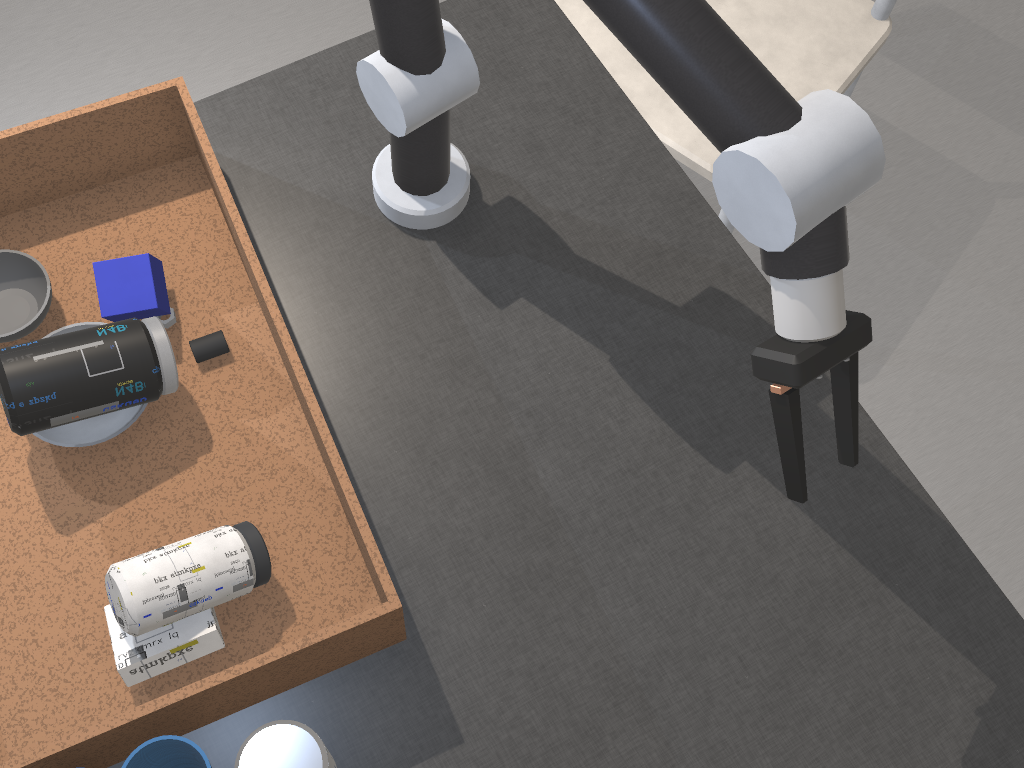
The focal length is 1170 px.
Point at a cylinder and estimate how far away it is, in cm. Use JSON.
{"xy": [209, 346], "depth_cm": 117.6}
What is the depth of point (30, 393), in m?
1.034
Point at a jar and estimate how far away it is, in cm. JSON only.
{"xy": [85, 374], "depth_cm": 105.4}
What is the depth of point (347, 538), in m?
1.122
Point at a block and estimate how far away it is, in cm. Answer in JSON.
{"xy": [131, 288], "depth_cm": 114.7}
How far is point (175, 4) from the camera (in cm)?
228.3
